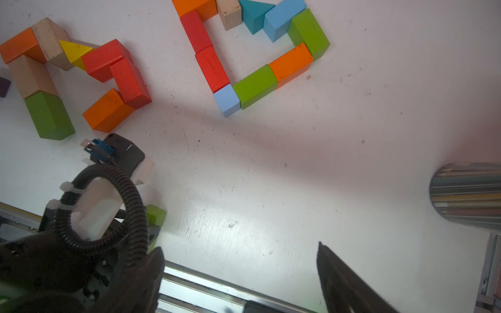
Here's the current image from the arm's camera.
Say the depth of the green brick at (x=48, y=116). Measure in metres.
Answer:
0.263 m.
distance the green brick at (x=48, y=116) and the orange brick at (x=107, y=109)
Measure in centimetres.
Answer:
9.0 cm.
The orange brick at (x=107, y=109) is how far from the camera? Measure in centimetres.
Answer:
26.1 cm.
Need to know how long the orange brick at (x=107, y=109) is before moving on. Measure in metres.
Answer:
0.061 m.
